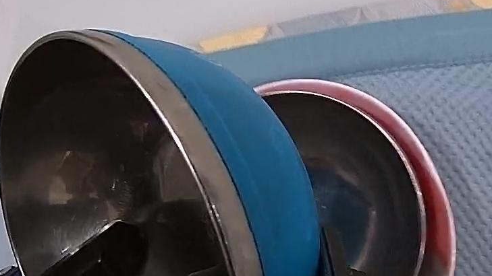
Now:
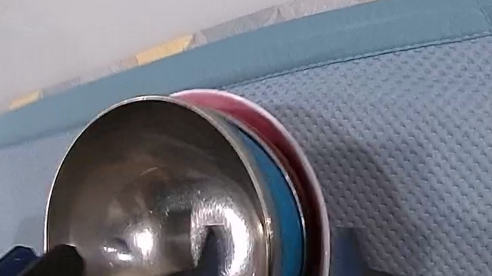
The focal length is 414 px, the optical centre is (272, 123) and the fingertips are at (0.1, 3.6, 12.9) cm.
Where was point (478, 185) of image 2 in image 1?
out of view
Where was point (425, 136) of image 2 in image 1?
out of view
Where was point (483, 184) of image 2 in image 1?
out of view
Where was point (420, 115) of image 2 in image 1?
out of view
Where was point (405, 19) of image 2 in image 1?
[491, 32]
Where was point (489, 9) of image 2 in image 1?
out of view
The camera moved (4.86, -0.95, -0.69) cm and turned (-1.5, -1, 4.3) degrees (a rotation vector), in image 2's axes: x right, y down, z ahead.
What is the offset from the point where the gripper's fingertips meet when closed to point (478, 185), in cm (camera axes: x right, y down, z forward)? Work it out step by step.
Same point in image 1: out of view, so can't triangulate
Estimated depth ≈ 16.6 cm
Right of the camera ≈ 9.2 cm
Down from the camera ≈ 2.8 cm
Offset = (right, down, depth) - fingertips = (9.2, 2.8, 16.6) - (0.1, 3.6, 12.9) = (9.1, -0.8, 3.7) cm
Would closing now pinch that exact spot? no
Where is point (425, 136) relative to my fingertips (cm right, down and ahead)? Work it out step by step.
Same point in image 1: out of view, so can't triangulate
Estimated depth ≈ 17.9 cm
Right of the camera ≈ 7.0 cm
Down from the camera ≈ 0.6 cm
Offset = (right, down, depth) - fingertips = (7.0, 0.6, 17.9) - (0.1, 3.6, 12.9) = (6.9, -3.0, 5.0) cm
Would closing now pinch that exact spot? no
